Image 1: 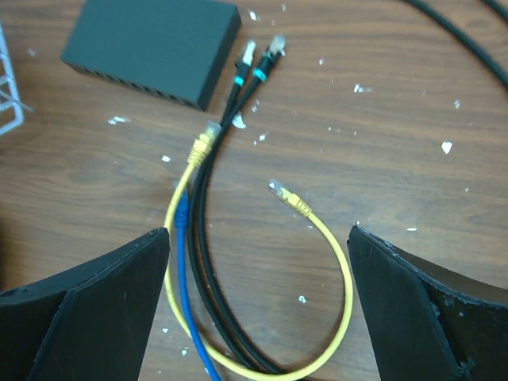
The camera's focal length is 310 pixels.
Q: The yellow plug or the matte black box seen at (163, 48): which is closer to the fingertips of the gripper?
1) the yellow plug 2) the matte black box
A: 1)
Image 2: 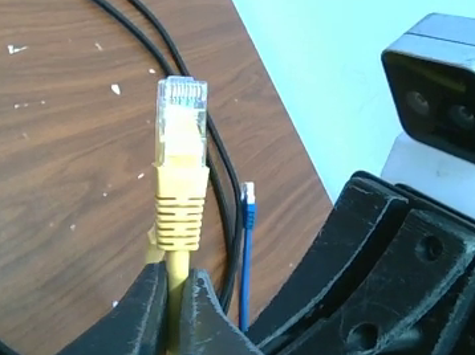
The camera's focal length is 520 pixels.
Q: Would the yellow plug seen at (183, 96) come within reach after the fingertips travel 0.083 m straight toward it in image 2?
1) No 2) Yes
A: 2)
